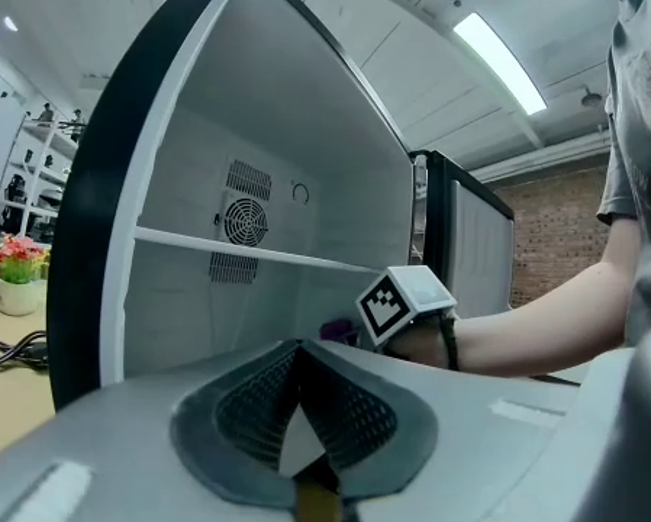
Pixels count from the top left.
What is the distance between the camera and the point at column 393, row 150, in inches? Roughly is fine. 13 inches
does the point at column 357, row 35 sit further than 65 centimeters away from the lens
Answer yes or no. yes
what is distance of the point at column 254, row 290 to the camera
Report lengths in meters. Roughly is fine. 0.37 meters
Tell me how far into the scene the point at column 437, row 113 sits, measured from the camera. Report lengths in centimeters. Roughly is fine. 210 centimeters
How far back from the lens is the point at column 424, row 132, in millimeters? 2515 millimeters
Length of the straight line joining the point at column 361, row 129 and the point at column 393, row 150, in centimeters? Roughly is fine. 7 centimeters
